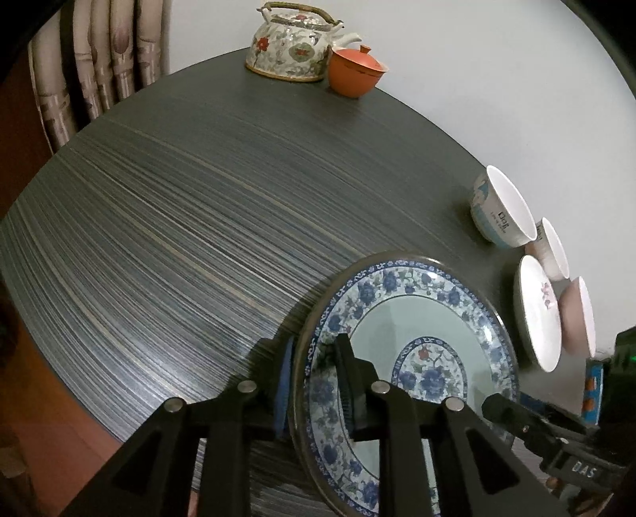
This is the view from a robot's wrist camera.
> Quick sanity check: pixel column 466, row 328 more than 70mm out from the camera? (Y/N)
Y.
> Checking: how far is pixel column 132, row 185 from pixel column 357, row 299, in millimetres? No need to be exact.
190
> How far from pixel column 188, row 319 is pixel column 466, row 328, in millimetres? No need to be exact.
198
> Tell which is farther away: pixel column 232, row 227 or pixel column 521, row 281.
pixel column 521, row 281
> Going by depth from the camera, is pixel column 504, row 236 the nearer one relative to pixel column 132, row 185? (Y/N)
N.
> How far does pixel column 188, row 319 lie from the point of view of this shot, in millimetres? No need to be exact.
130
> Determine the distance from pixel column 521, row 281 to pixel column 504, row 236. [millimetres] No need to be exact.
56
